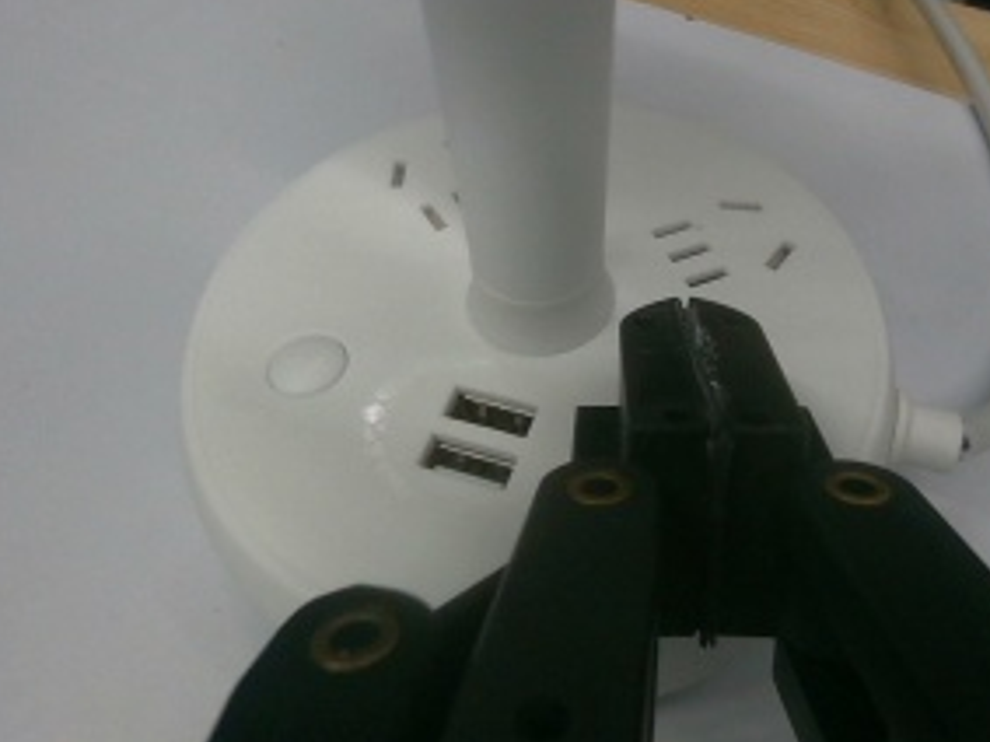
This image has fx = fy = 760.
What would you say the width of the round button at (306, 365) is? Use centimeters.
1.2 cm.
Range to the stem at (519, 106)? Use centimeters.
8.8 cm.
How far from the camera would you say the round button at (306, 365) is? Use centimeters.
11.8 cm.
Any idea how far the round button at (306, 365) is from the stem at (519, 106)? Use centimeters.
5.7 cm.
